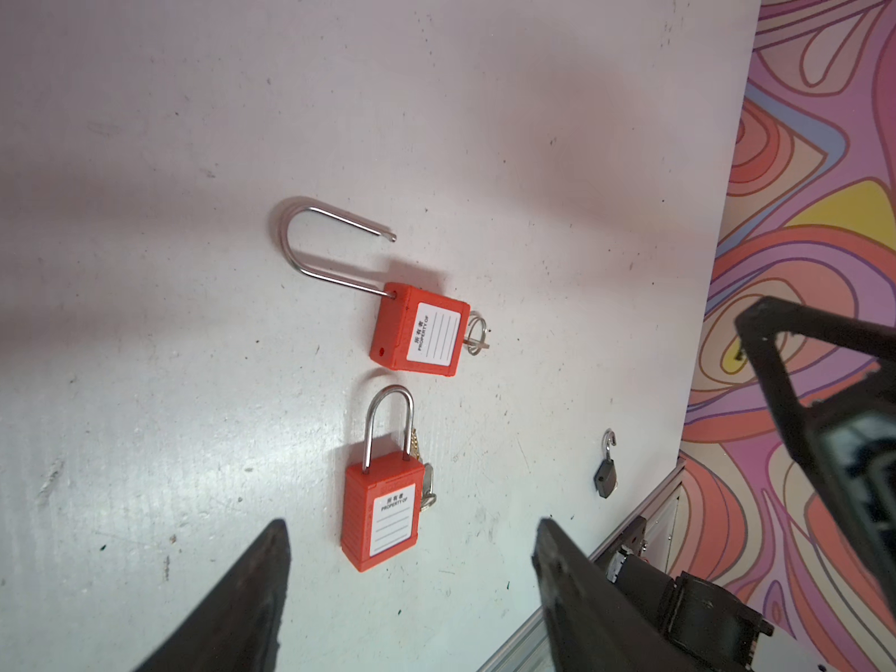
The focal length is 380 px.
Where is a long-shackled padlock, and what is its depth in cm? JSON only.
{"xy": [383, 484], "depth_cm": 18.6}
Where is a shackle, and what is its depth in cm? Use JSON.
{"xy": [395, 388], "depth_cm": 19.2}
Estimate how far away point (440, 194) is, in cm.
20.5
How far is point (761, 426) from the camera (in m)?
0.605
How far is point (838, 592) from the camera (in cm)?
55.7
